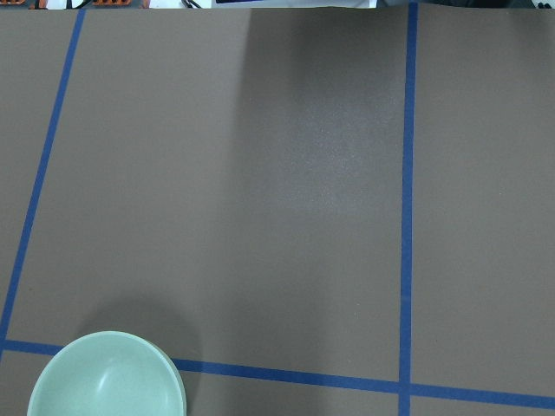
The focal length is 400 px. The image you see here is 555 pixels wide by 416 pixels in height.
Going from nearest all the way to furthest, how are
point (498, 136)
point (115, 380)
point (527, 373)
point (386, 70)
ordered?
point (527, 373), point (115, 380), point (498, 136), point (386, 70)

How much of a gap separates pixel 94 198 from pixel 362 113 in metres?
0.30

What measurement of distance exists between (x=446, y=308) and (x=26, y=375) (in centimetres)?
41.5

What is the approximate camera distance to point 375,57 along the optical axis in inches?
17.44

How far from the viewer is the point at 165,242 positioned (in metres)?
0.42

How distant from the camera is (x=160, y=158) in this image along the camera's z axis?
439mm

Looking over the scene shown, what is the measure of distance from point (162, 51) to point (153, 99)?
0.205ft

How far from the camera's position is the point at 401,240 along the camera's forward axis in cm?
39.2

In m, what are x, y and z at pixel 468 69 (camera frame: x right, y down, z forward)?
(0.205, -0.147, 0.428)

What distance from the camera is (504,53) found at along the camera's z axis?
0.43m

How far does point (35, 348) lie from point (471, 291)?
431 millimetres

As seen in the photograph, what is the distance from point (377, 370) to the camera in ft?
1.20

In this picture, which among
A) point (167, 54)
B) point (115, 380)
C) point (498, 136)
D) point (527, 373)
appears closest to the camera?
point (527, 373)

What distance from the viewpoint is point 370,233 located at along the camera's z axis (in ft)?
1.30

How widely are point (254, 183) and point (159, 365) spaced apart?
199mm

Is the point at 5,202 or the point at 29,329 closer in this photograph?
the point at 29,329

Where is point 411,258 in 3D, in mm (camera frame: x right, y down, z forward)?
(129, 50, 387)

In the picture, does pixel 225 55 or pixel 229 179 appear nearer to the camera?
pixel 229 179

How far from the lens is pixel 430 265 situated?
1.258 feet

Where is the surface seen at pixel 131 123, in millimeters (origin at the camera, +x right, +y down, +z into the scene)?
(-166, -94, 453)

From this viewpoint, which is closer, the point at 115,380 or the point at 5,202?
the point at 115,380

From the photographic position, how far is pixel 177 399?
1.207ft

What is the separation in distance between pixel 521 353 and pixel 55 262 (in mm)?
464
